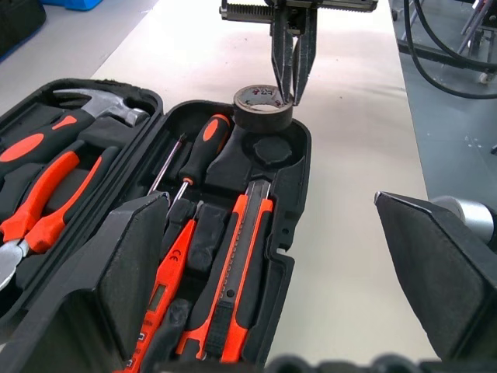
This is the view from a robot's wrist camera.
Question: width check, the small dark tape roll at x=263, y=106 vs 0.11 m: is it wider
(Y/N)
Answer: N

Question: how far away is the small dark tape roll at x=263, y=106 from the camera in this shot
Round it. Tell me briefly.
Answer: The z-distance from the camera to the small dark tape roll at x=263, y=106 is 0.28 m.

